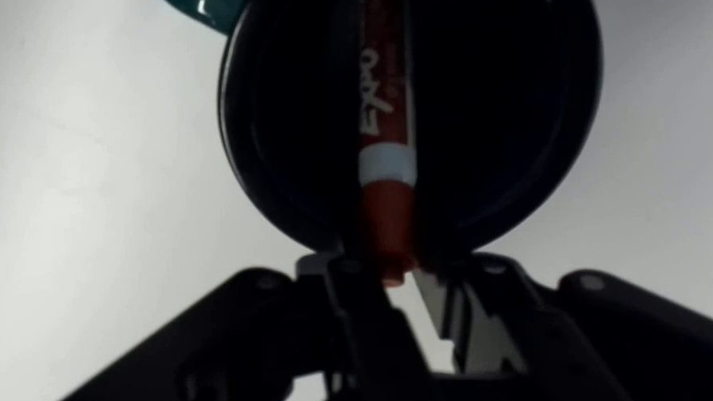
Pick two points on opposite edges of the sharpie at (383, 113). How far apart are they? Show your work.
Actual size ≈ 1.6 cm
Opposite edges: (359, 114), (412, 113)
Size in pixels = √((412 - 359)² + (114 - 113)²) = 53 px
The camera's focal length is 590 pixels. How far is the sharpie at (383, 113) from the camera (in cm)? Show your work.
Distance = focal length · actual size / size in pixels = 590 · 1.6 / 53 = 17.8 cm
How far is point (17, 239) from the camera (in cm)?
28.0
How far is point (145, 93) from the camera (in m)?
0.252
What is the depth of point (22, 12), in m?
0.238
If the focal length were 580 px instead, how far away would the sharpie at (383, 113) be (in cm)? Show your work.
Distance = focal length · actual size / size in pixels = 580 · 1.6 / 53 = 17.5 cm
